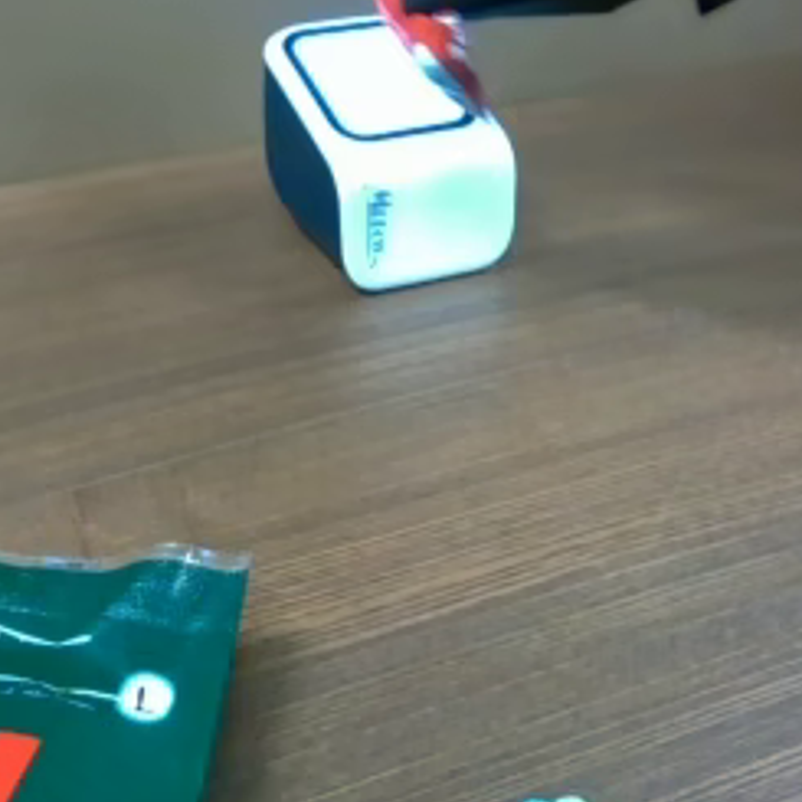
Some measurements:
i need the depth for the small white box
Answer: 45.9 cm.
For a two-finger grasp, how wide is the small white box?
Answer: 11.3 cm.
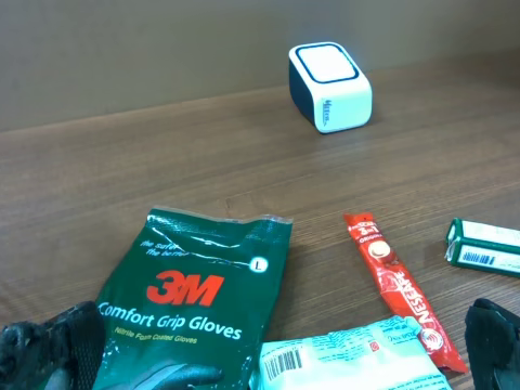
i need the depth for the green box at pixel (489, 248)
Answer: 28.1 cm.
